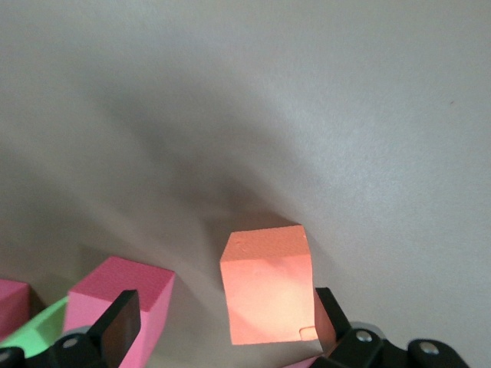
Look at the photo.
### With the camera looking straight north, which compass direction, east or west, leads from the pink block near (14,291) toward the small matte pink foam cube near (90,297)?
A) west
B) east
B)

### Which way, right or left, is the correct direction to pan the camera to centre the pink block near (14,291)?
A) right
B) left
B)

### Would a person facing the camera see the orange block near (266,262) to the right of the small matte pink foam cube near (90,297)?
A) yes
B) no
B)

